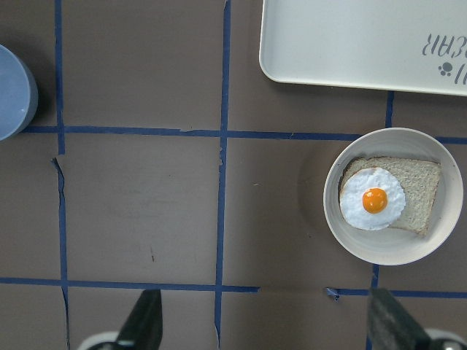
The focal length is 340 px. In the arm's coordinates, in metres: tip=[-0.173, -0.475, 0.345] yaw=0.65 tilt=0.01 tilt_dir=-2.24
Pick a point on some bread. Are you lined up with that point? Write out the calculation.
Bread: at (419, 176)
Where the gripper would land: (246, 189)
Error right in the picture: about 0.248 m
Error up in the picture: about 0.020 m
Picture right, in the arm's axes = (cos(yaw), sin(yaw)) = (cos(0.65), sin(0.65)) = (0.796, 0.605)
Picture up, in the arm's axes = (-sin(yaw), cos(yaw)) = (-0.605, 0.796)
Move = error right * picture right + error up * picture up = 0.248 * (0.796, 0.605) + 0.020 * (-0.605, 0.796) = (0.185, 0.166) m
Goal = tip + move = (-0.173, -0.475) + (0.185, 0.166) = (0.012, -0.309) m
Distance to move = sqrt(0.185^2 + 0.166^2) = 0.249 m
Lined up (within 0.02 m)? 0.249 >= 0.02, so no
